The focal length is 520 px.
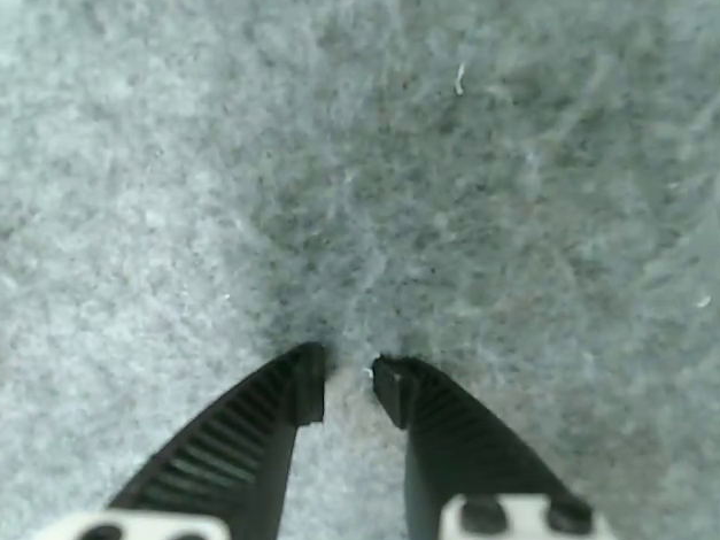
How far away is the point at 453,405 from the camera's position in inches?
4.31

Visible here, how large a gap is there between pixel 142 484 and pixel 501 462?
59 mm

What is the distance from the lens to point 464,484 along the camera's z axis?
0.281ft

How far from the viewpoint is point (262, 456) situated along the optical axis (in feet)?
0.300

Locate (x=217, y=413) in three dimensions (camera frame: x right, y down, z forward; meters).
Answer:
(-0.027, 0.028, 0.100)

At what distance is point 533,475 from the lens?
86 mm

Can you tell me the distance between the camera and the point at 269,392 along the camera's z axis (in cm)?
10.9

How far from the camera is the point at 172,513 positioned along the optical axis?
0.255 ft

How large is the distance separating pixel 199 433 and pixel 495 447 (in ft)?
0.175

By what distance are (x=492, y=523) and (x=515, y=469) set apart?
1.6 centimetres

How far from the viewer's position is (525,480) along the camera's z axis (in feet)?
0.280

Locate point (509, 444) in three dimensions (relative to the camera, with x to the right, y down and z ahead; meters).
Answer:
(0.027, 0.031, 0.095)

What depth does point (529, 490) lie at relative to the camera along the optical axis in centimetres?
8.3

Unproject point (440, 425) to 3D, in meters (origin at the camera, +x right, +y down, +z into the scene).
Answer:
(0.016, 0.031, 0.103)

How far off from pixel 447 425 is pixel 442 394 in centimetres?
1.2

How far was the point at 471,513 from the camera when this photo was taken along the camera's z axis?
0.075 meters
